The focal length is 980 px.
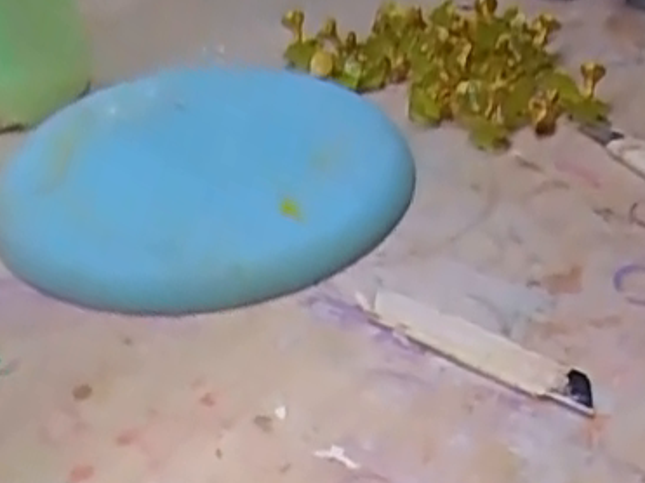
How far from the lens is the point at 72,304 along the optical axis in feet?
1.345

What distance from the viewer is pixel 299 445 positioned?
1.105 ft

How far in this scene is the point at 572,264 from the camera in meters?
0.409

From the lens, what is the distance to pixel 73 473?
0.335m

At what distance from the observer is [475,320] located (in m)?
0.377

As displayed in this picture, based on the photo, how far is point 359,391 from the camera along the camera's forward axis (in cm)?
35.5

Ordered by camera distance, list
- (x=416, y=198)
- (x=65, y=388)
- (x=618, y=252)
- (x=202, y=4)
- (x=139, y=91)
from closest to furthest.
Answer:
(x=65, y=388) → (x=618, y=252) → (x=416, y=198) → (x=139, y=91) → (x=202, y=4)

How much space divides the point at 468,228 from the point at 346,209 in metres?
0.055

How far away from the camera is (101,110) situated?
498 mm

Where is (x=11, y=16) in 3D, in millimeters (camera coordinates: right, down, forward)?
(-141, -103, 485)

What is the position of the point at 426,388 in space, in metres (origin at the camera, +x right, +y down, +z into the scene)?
(0.038, 0.054, 0.356)

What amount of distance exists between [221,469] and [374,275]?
0.116m

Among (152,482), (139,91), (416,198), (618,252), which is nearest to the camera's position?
(152,482)

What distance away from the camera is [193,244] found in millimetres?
407

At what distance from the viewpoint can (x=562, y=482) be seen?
0.311 metres

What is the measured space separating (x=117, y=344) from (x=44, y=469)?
2.46 inches

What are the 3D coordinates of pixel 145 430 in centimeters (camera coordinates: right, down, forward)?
(-6.1, 6.6, 34.9)

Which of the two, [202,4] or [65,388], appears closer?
[65,388]

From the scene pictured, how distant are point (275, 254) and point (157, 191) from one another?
6.2 centimetres

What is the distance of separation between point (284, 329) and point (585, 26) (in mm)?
311

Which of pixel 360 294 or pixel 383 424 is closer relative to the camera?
pixel 383 424

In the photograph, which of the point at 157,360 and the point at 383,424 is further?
the point at 157,360

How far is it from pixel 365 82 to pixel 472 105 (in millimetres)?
69
